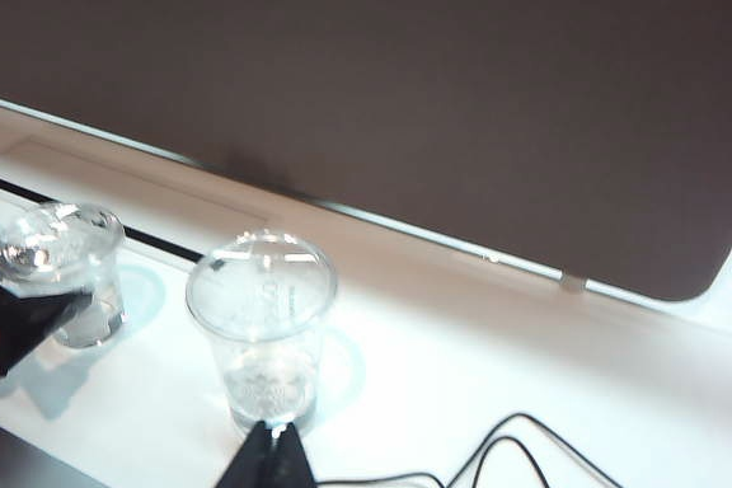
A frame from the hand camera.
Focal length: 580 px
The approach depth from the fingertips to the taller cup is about 8 in.
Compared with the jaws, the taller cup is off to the left.
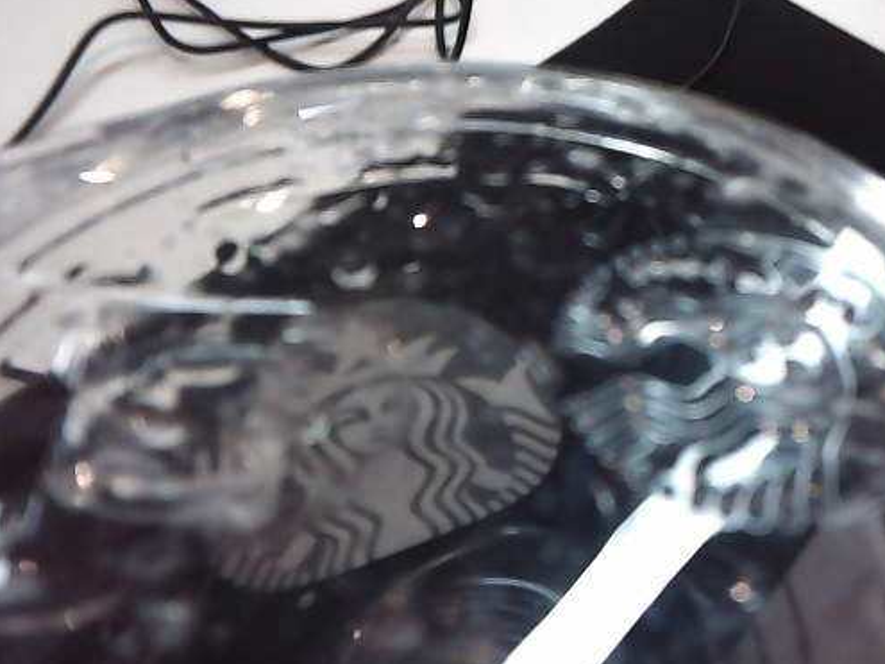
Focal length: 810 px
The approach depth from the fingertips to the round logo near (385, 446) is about 3 in.
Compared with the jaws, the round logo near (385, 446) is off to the left.
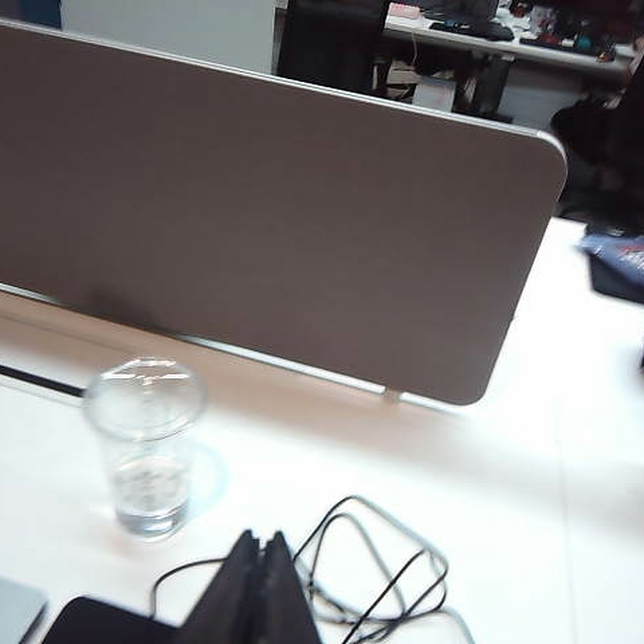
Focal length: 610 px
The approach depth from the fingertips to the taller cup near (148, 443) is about 11 in.
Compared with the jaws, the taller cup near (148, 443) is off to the left.
